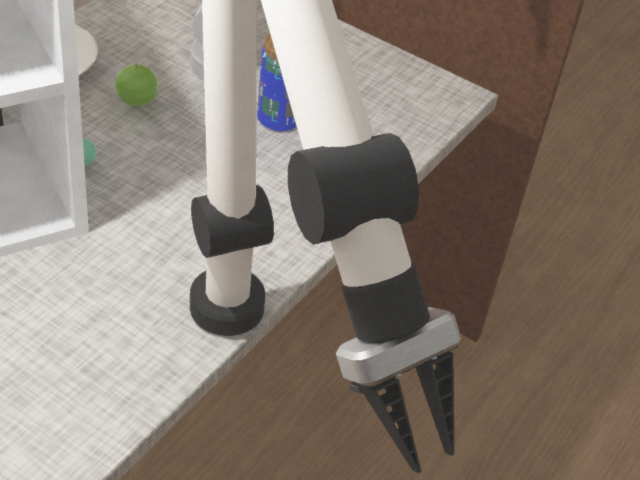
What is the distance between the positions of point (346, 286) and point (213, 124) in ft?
1.312

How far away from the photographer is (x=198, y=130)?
5.403 feet

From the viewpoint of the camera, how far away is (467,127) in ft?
5.670

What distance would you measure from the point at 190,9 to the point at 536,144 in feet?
2.351

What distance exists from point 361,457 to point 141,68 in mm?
1017

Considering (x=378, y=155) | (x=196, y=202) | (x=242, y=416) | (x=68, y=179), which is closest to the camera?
(x=378, y=155)

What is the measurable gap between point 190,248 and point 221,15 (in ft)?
1.440

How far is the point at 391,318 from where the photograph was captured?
83.5 cm

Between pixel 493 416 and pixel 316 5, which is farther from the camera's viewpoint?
pixel 493 416

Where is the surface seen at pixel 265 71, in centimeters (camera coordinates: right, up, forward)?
(-7.9, 24.3, 159.5)

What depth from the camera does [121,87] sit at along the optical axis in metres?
1.636

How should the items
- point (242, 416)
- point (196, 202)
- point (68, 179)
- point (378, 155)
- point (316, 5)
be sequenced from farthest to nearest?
point (242, 416)
point (68, 179)
point (196, 202)
point (316, 5)
point (378, 155)

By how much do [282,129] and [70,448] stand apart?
621mm

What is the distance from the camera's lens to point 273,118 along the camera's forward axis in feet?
5.384

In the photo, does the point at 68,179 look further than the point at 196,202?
Yes

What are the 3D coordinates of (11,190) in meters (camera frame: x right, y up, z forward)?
(-0.416, 0.067, 1.491)

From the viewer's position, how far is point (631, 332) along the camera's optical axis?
8.574 feet

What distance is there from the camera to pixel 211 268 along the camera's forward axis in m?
1.323

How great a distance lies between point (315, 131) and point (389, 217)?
8.6cm

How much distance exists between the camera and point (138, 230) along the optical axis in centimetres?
148.6

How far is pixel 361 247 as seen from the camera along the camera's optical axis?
82.8cm

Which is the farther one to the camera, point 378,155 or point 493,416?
point 493,416

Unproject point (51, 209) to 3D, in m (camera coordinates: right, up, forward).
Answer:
(-0.358, 0.041, 1.473)
